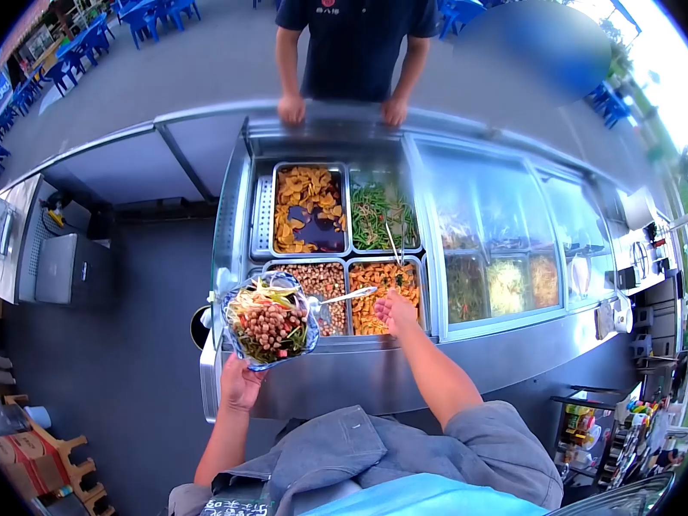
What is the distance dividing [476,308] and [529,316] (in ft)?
0.80

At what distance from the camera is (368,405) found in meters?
0.77

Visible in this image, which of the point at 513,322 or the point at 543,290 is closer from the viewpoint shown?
the point at 513,322

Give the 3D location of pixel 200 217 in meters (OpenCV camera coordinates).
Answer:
(-0.946, -0.266, 1.557)

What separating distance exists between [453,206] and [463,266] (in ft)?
0.84

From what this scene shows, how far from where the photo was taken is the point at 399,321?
2.094ft

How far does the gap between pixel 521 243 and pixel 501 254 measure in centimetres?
17.8

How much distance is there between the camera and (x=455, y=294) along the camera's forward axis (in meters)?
0.93

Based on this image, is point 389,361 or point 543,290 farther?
point 543,290

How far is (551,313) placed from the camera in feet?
2.59

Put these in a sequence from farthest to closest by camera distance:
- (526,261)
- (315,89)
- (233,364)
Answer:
(526,261) → (315,89) → (233,364)

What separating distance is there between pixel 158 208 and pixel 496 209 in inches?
79.05

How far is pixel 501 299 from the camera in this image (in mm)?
983

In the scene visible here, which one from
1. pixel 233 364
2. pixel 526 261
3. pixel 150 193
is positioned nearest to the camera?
pixel 233 364

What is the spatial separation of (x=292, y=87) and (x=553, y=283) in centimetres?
145.7

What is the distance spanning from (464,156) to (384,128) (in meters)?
0.38

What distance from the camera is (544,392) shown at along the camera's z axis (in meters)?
1.53

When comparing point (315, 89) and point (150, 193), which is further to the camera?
point (150, 193)

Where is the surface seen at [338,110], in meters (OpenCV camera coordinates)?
(-0.023, -0.578, 0.928)

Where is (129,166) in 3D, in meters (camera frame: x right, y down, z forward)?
(-1.450, -0.617, 1.276)

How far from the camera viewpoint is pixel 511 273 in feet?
3.34

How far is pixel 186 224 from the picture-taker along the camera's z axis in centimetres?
148.9

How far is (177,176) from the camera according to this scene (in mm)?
1393
